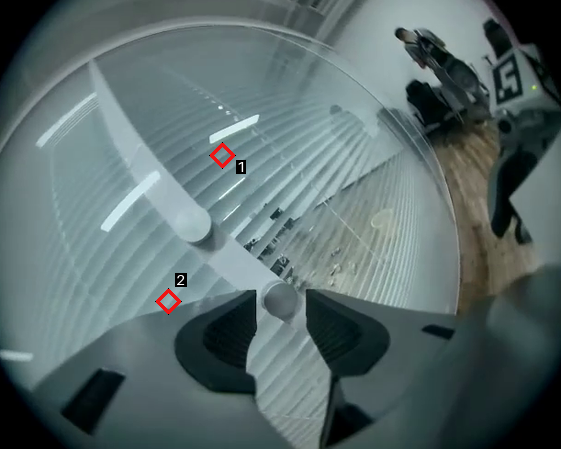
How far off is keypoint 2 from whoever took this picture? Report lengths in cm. 11.1
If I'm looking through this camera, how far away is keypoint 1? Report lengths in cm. 18.2
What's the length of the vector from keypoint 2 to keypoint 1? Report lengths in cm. 19.8
